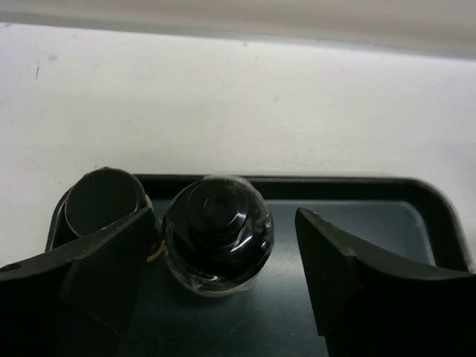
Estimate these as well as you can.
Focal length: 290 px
Q: Along the approach axis, how far is the black plastic tray at (399, 215) ahead of the jaws, in mm? Roughly is fine.
A: 68 mm
Q: Which side of the fingers is the black plastic tray at (399, 215) on, and how far over, in mm? Roughly is fine.
A: Right: 164 mm
